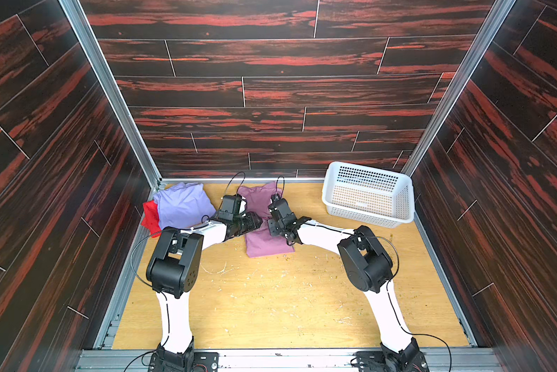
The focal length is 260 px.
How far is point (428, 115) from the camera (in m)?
0.99
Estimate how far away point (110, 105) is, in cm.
92.1
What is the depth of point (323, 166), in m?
1.15
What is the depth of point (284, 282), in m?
0.92
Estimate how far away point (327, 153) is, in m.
1.13
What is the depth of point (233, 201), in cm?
81.8
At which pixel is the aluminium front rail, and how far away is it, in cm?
(243, 371), 74.7 cm
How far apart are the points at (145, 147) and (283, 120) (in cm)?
60.3
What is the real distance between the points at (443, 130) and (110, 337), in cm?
139.6
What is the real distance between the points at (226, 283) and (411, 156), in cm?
95.5
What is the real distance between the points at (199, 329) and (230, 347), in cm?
11.5
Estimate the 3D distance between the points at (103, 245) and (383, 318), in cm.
88.7
